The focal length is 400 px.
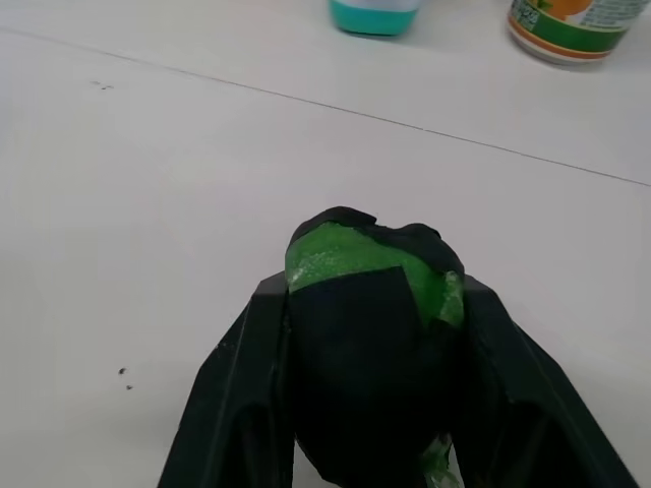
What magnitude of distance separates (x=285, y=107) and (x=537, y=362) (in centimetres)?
16.4

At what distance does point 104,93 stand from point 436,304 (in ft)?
0.609

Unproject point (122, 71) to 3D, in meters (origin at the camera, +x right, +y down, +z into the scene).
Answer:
(-0.098, -0.085, 0.196)

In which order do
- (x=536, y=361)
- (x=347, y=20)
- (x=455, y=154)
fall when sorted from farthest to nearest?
(x=347, y=20)
(x=455, y=154)
(x=536, y=361)

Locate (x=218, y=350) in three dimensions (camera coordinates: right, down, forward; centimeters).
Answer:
(-1.7, 1.8, 6.6)

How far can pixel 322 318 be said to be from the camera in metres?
0.068

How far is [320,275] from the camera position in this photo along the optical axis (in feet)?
0.241

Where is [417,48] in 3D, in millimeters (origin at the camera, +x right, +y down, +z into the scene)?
(58, -117, 239)

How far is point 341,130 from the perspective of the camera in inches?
7.39

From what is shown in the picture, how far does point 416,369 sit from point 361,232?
0.093 ft

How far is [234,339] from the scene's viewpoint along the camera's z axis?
6.8 centimetres

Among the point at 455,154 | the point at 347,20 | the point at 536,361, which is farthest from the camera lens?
the point at 347,20

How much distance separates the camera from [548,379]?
0.200ft

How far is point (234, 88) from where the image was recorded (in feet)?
0.647

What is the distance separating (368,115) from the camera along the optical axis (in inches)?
7.77

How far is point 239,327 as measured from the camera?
70mm

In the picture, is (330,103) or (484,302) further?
(330,103)

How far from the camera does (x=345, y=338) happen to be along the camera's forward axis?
0.066 metres

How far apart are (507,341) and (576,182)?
159 millimetres

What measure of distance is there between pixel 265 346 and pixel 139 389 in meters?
0.063

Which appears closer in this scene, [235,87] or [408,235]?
[408,235]
